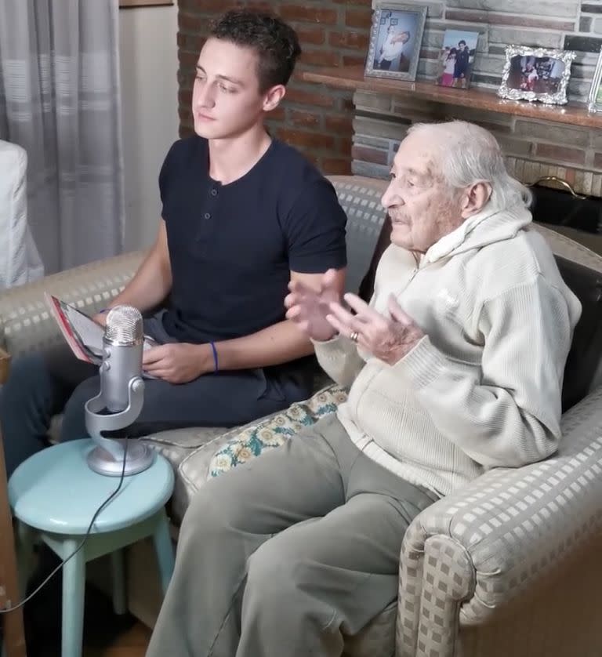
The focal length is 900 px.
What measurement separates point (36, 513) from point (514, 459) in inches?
30.9

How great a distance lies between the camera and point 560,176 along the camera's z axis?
101 inches

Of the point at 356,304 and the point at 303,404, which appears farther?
the point at 303,404

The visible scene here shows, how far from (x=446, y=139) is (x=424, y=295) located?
261 mm

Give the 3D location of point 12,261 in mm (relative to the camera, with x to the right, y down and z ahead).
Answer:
(-681, -158, 2135)

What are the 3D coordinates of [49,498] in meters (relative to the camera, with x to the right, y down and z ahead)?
(-0.43, 0.29, 1.54)

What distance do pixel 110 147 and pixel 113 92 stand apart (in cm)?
18

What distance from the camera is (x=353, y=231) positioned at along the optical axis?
2094 millimetres

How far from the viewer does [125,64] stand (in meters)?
3.36

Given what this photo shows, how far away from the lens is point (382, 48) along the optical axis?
9.09 feet

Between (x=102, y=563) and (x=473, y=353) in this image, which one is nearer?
(x=473, y=353)

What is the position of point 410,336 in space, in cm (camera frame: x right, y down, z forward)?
(16, 1, 135)

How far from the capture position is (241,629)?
138 cm

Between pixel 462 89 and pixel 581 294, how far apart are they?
1.15m

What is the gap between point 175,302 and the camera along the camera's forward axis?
78.9 inches

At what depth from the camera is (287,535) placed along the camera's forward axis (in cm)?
139

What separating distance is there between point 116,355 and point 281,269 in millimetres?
439

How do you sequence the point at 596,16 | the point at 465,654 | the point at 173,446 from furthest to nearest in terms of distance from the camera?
the point at 596,16
the point at 173,446
the point at 465,654

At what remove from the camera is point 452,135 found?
150cm

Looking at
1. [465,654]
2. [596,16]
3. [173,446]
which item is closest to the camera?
[465,654]

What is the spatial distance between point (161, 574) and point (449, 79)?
1.67 meters

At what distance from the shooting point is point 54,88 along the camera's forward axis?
9.42 ft

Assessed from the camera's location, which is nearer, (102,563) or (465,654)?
(465,654)
